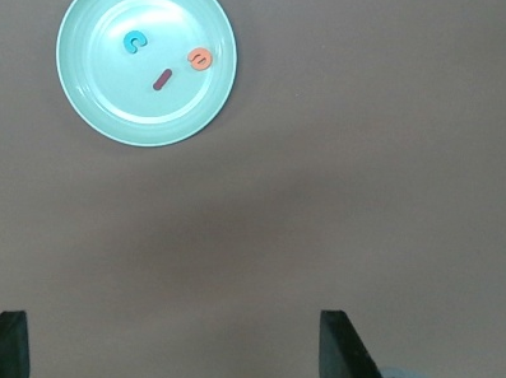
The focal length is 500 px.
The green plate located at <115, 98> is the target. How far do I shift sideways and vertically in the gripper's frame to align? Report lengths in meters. 0.095 to the left / 0.069 up
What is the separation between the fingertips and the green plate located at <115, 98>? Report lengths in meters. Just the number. 0.427
